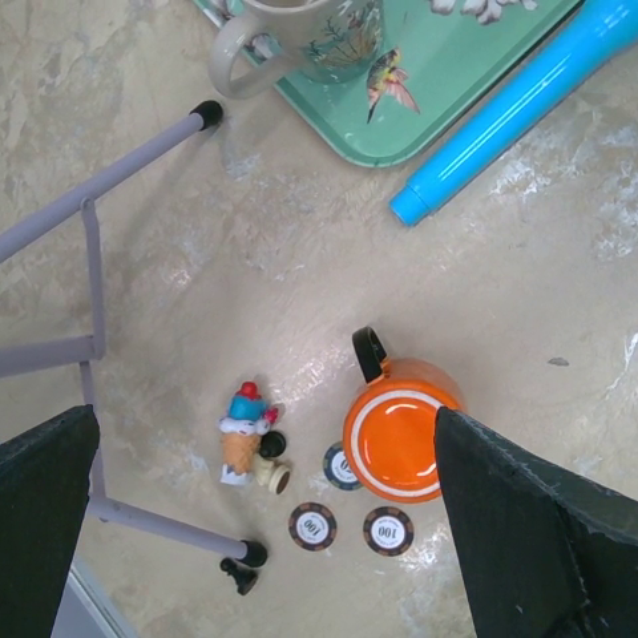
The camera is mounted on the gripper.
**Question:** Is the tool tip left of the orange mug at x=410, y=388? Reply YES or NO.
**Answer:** YES

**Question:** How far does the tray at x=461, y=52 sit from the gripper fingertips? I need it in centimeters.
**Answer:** 37.8 cm

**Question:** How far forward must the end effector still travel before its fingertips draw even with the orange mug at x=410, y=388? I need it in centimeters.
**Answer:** 12.9 cm

